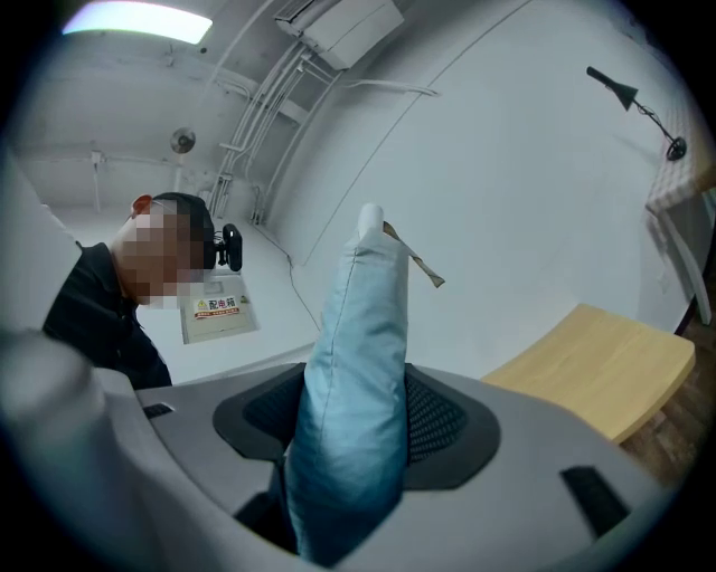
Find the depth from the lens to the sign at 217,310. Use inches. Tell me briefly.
Around 35.1 in.

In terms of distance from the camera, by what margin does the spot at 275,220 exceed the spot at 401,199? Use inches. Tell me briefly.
30.8 in more distance.

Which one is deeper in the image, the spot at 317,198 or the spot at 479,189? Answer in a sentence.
The spot at 317,198 lies farther out.

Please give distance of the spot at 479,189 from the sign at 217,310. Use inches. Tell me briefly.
About 63.8 in, straight-line.

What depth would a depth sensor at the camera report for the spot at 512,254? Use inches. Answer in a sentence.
It's about 23.3 in away.

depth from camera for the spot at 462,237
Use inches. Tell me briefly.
Looks like 28.6 in.

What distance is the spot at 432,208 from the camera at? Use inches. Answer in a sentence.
The spot at 432,208 sits about 31.6 in away.

